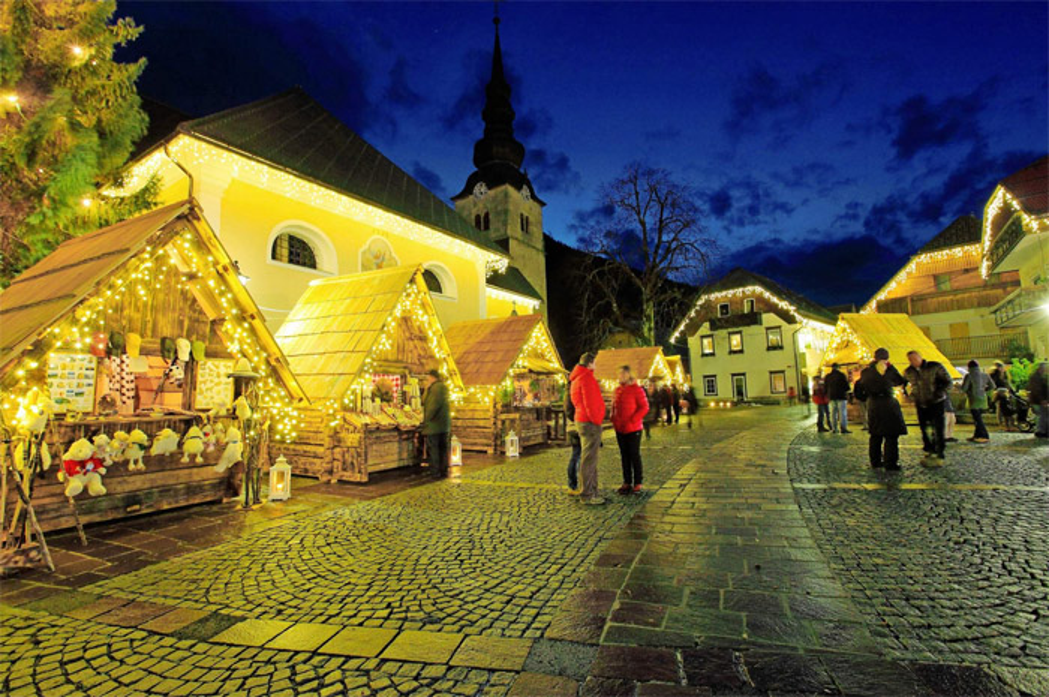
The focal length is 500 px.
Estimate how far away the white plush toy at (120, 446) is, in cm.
619.5
